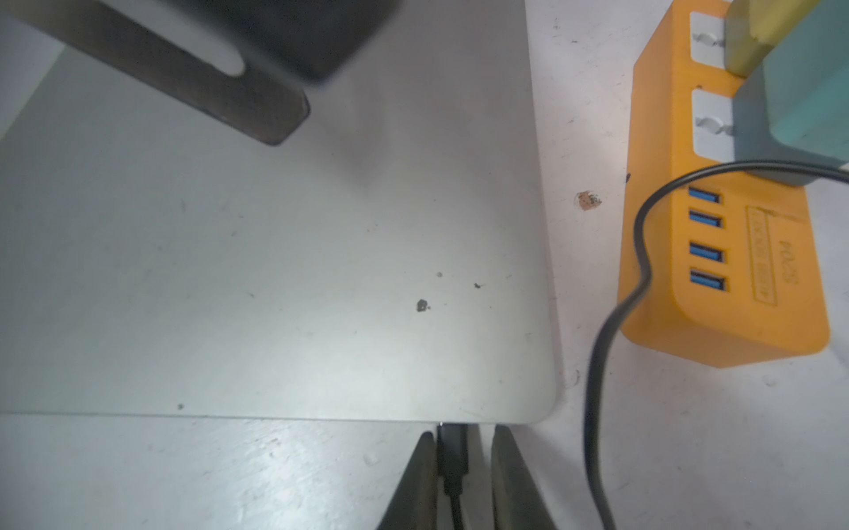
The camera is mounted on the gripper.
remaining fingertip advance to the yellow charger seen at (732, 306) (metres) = 0.014
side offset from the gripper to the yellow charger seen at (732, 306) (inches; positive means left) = -3.2
